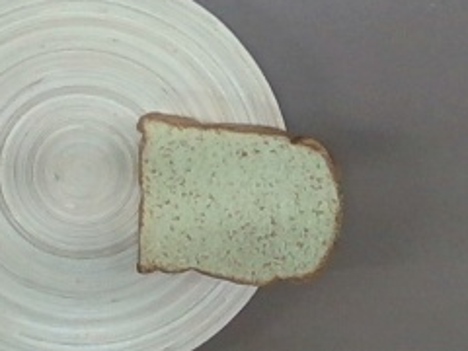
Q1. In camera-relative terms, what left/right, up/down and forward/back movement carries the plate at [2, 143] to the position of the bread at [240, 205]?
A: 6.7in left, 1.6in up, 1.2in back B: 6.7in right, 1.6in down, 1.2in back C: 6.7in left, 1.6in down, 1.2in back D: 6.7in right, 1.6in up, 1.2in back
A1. B

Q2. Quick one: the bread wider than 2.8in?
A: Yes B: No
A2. A

